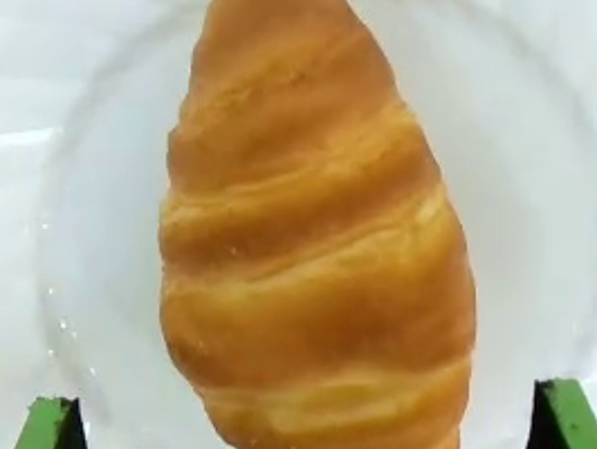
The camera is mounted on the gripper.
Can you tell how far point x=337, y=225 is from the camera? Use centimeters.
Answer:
Depth: 15.4 cm.
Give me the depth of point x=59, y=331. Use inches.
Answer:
Maybe 7.9 in.
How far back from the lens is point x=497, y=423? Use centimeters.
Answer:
Around 21.3 cm.
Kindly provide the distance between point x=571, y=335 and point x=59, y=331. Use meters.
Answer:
Close to 0.133 m.
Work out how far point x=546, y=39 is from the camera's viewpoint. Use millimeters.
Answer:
It's 177 mm away.
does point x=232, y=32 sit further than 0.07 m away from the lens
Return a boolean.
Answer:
True
